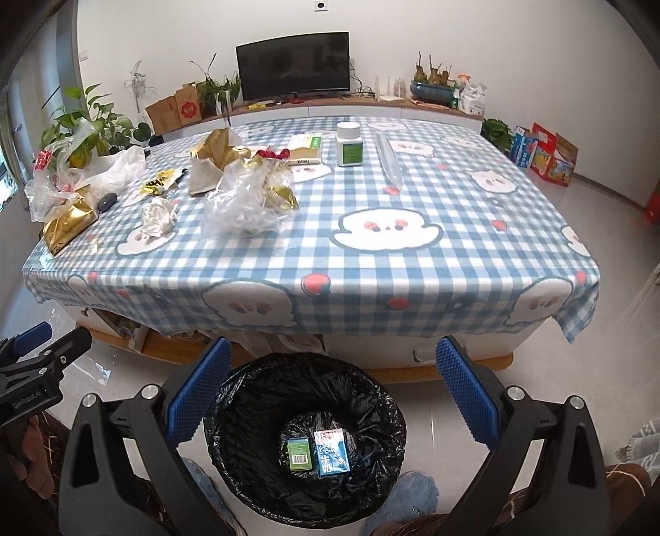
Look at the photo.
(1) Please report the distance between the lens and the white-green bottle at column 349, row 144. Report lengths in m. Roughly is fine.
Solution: 0.36 m
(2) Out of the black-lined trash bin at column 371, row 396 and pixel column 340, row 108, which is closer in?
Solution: the black-lined trash bin at column 371, row 396
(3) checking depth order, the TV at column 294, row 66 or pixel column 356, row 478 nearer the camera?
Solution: pixel column 356, row 478
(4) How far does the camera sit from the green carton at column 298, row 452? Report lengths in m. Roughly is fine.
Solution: 0.44 m
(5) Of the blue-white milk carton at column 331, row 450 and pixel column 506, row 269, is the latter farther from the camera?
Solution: nope
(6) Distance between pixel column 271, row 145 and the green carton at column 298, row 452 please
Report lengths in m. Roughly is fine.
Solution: 0.66 m
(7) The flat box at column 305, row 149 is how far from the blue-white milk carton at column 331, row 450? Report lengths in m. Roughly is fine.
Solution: 0.60 m
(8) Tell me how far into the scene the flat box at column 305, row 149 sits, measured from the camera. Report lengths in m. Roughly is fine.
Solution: 0.40 m
